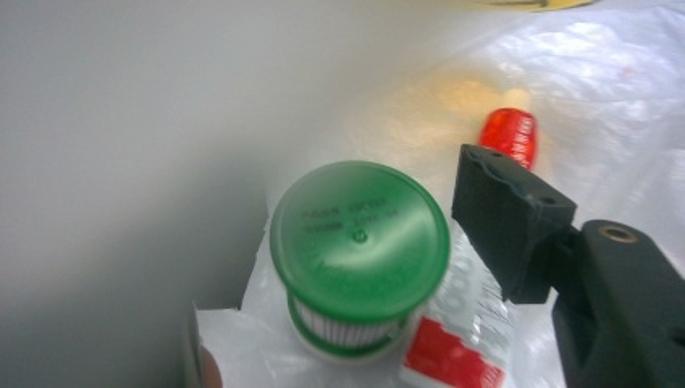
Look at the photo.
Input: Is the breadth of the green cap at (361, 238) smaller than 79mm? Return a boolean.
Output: true
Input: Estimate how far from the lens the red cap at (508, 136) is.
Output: 144mm
